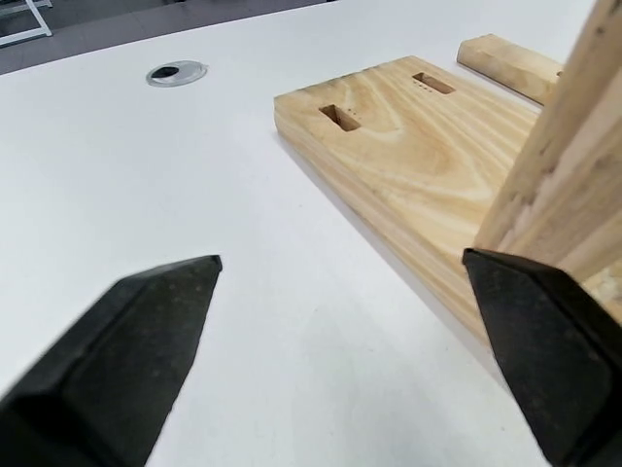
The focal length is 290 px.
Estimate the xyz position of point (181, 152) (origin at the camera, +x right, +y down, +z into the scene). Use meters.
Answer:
(-0.109, -0.077, 0.232)

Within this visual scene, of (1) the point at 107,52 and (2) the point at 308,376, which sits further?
(1) the point at 107,52

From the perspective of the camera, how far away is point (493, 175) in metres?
0.180

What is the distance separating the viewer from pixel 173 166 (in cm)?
22.1

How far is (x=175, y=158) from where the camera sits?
8.92 inches

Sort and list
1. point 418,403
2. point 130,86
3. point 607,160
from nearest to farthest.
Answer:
1. point 607,160
2. point 418,403
3. point 130,86

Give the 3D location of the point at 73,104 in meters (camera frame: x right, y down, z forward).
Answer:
(-0.233, -0.137, 0.277)

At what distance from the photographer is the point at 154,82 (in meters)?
0.302

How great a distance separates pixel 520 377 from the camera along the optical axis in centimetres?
7.0

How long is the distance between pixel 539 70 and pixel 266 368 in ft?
1.124

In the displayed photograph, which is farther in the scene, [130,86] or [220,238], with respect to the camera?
[130,86]

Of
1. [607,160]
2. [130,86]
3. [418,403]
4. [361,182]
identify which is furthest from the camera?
[130,86]

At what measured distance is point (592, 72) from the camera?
73 millimetres

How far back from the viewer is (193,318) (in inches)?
3.22

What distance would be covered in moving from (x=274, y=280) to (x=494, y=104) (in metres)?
0.217

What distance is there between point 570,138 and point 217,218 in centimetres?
17.4

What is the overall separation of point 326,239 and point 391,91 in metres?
0.145

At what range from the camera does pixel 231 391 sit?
0.127 metres

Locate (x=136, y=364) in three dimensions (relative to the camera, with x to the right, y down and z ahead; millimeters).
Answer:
(-37, 23, 60)

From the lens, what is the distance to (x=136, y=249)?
0.577ft

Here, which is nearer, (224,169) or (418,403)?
(418,403)

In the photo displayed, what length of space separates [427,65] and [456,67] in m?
0.075
